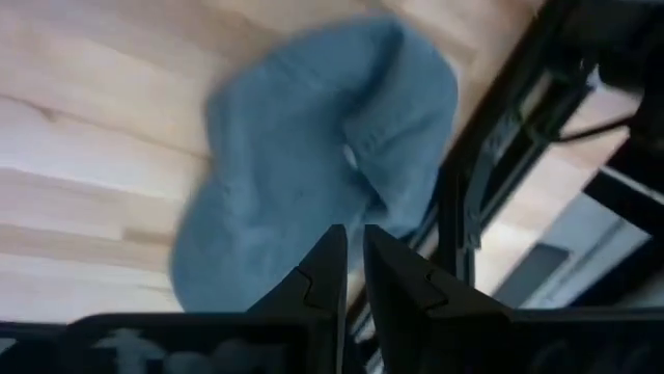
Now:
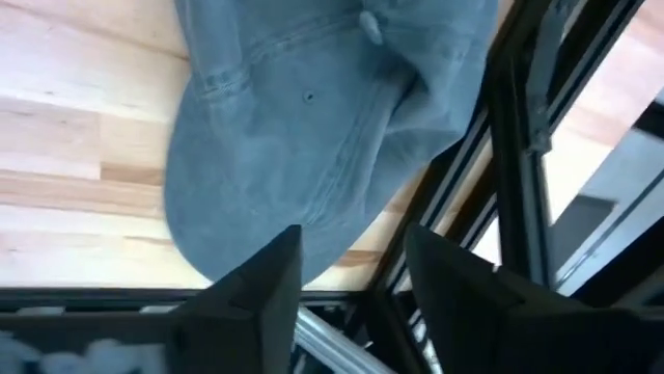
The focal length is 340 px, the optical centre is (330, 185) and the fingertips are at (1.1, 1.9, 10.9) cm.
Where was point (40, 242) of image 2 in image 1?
[60, 285]
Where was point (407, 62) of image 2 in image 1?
[373, 186]
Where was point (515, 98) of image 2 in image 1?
[457, 204]
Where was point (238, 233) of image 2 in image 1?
[231, 288]
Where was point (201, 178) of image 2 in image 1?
[208, 247]
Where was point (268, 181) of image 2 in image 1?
[262, 256]
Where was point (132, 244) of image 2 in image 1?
[137, 290]
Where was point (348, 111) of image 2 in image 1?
[328, 209]
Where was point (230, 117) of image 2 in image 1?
[239, 213]
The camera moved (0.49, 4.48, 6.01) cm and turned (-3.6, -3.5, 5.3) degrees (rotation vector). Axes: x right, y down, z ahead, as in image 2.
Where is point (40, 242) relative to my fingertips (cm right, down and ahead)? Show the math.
Same point in image 1: (60, 285)
Lens distortion: small
Corrected for the turn = (60, 285) rotated by (3.6, 3.5, -5.3) degrees = (105, 280)
Parallax in x = 105 - 40 = 65 px
Pixels from centre = 105 - 330 = -225 px
Depth = (focal length · move right - pixels from centre · move ahead) / parallax = (340 · 0.49 - (-225) · 6.01) / 65 = (166.6 - (-1352.25)) / 65 = 1518.85 / 65 = 23.4 cm
Right of the camera ≈ -20.2 cm
Down from the camera ≈ 4.0 cm
Offset = (right, down, depth) - fingertips = (-20.2, 4.0, 23.4) - (1.1, 1.9, 10.9) = (-21.3, 2.1, 12.5) cm
Would the fingertips close on that exact spot? no
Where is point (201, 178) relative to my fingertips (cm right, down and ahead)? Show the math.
Same point in image 1: (208, 247)
Lens distortion: small
Corrected for the turn = (208, 247) rotated by (3.6, 3.5, -5.3) degrees = (237, 234)
Parallax in y = 234 - 178 = 56 px
Pixels from centre = 234 - 185 = 49 px
Depth = (focal length · move down - pixels from centre · move ahead) / parallax = (340 · 4.48 - 49 · 6.01) / 56 = (1523.2 - 294.49) / 56 = 1228.71 / 56 = 21.9 cm
Right of the camera = (x - centre x) · depth / focal length = (201 - 330) · 21.9 / 340 = -8.3 cm
Down from the camera = (y - centre y) · depth / focal length = (178 - 185) · 21.9 / 340 = -0.5 cm
Offset = (right, down, depth) - fingertips = (-8.3, -0.5, 21.9) - (1.1, 1.9, 10.9) = (-9.4, -2.4, 11.0) cm
Would the fingertips close on that exact spot? no
